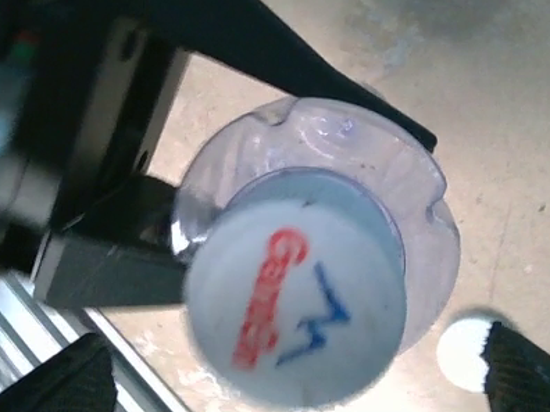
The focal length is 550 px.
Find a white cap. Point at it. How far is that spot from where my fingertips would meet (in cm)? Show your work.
Where the fingertips would meet: at (298, 359), depth ≈ 9.6 cm
White cap: at (297, 305), depth ≈ 7.4 cm
Forward = object depth - fingertip depth = 7.4 - 9.6 = -2.2 cm
Right of the fingertips ≈ 0.0 cm
Down from the fingertips ≈ -1.5 cm
Straight-line distance = √(forward² + right² + down²) = √((-2.2)² + 0.0² + (-1.5)²) = 2.7 cm
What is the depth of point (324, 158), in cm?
9.7
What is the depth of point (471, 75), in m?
0.30
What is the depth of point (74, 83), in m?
0.11
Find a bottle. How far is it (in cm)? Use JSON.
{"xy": [313, 232], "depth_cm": 7.3}
